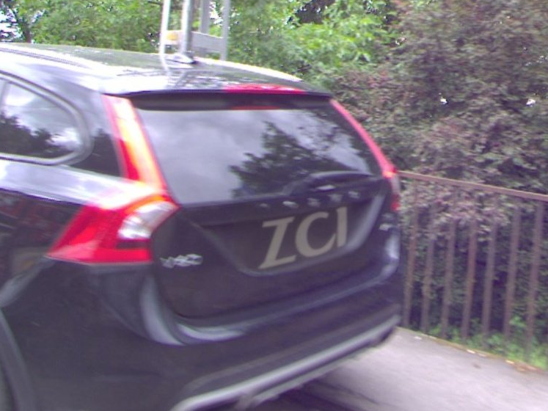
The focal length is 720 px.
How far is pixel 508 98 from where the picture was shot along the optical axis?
23.2 ft

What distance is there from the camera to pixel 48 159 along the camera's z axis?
8.51ft

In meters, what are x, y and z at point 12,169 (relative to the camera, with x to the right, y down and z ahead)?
(-0.84, -0.13, 2.64)

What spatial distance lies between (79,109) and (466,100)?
514cm

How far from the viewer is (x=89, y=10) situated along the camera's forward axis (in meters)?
10.9

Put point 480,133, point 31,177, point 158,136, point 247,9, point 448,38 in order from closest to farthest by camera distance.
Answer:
point 158,136 → point 31,177 → point 480,133 → point 448,38 → point 247,9

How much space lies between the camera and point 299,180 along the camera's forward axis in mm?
2662

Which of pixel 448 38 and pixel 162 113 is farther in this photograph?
pixel 448 38

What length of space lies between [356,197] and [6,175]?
4.06 ft

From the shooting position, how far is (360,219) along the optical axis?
3.13m

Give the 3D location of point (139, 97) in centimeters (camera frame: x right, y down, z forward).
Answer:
(-45, -37, 266)

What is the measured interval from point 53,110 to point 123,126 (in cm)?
40

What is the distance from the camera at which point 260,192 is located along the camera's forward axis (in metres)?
2.64

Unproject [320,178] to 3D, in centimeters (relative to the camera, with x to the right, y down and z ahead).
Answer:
(19, -10, 284)

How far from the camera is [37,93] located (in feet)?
9.33

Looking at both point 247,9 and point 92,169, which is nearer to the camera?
point 92,169

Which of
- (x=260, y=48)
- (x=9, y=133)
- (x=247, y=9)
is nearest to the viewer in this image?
(x=9, y=133)

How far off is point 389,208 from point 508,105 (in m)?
4.95

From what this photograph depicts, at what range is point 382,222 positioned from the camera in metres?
3.11

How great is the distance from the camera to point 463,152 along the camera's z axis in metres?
6.27

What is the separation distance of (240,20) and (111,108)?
5.92m

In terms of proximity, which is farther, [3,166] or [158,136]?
[3,166]

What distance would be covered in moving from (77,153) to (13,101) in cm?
51
